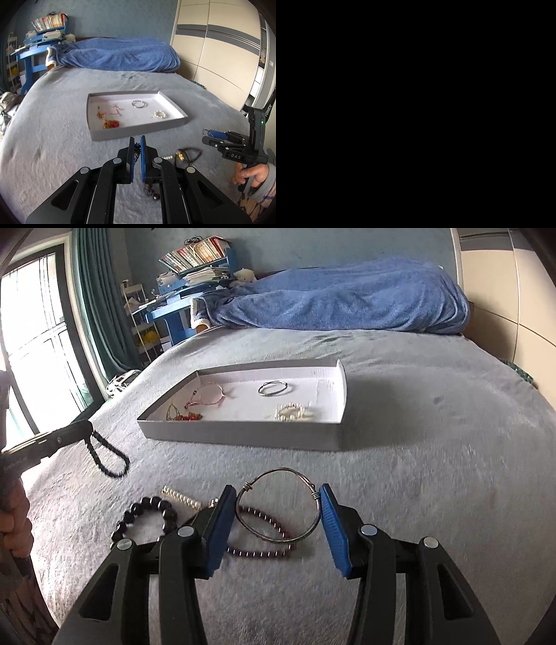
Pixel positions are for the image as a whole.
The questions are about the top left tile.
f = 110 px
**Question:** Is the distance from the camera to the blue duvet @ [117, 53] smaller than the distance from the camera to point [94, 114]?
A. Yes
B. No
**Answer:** B

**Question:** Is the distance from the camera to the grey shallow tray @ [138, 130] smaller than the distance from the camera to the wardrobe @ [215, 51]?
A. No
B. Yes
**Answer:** B

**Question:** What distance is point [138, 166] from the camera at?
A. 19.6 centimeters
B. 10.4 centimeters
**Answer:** A

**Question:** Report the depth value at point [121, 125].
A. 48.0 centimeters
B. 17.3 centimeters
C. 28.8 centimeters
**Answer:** C

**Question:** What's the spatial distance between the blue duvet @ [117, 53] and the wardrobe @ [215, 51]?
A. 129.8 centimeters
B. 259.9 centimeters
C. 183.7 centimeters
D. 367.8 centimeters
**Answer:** A

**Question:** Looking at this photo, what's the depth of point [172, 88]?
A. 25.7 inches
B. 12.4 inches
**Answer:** A

